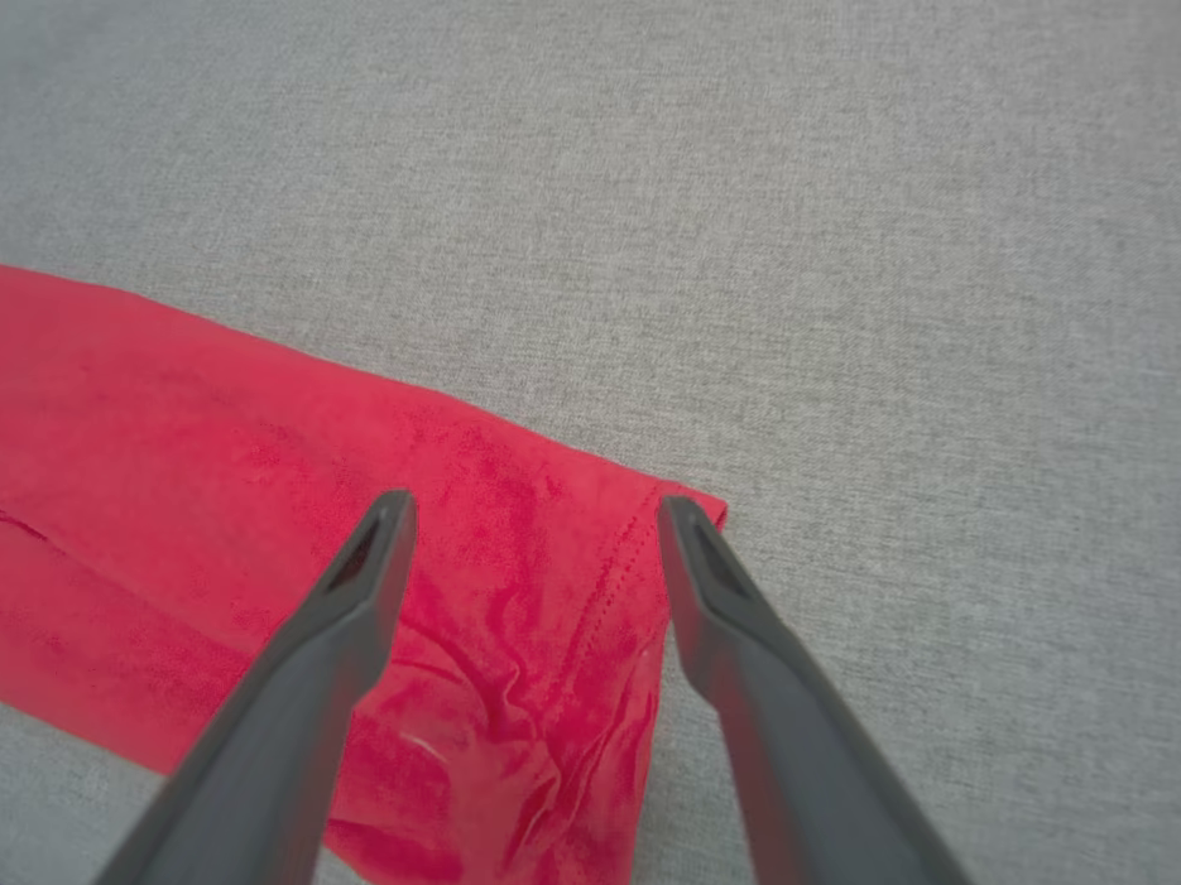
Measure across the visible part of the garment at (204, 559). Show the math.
Physical size ≈ 13.9 cm
Edge pixels: (129, 757), (285, 349)
Size in pixels = √((285 - 129)² + (757 - 349)²) = 437 px
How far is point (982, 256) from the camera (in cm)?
17.3
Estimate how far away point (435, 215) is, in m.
0.225
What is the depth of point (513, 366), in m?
0.196
